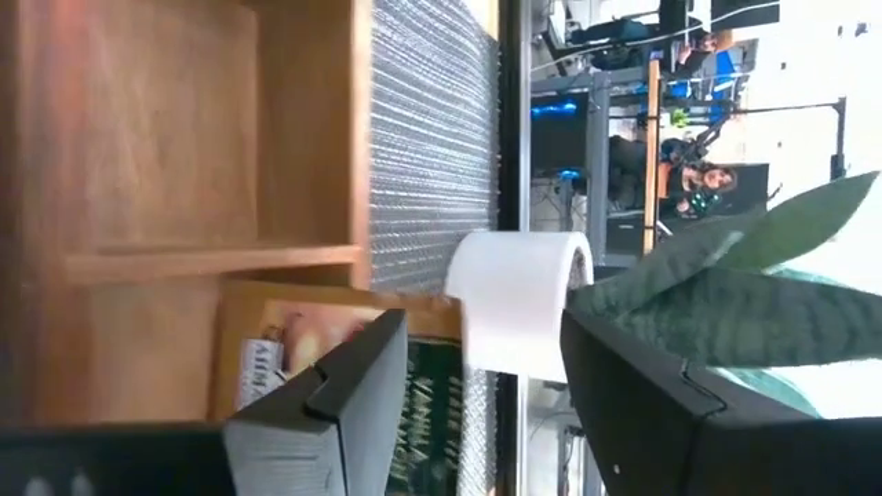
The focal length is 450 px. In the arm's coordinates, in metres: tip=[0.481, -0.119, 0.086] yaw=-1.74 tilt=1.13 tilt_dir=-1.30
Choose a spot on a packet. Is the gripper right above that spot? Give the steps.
Packet: pixel (276, 365)
Where the gripper would land: (442, 321)
Offset right in the image: about -0.014 m
Offset up in the image: about -0.014 m
Image right, in the arm's axes = (cos(yaw), sin(yaw)) = (cos(-1.74), sin(-1.74)) = (-0.168, -0.986)
Image up, in the arm's axes = (-sin(yaw), cos(yaw)) = (0.986, -0.168)
Move = offset right * image right + offset up * image up = -0.014 * (-0.168, -0.986) + (-0.014) * (0.986, -0.168) = (-0.011, 0.016) m
Goal = tip + move = (0.481, -0.119) + (-0.011, 0.016) = (0.470, -0.103) m
Length of the move = sqrt((-0.011)^2 + 0.016^2) = 0.019 m
Lined up (within 0.02 m)? 0.019 < 0.02, so yes
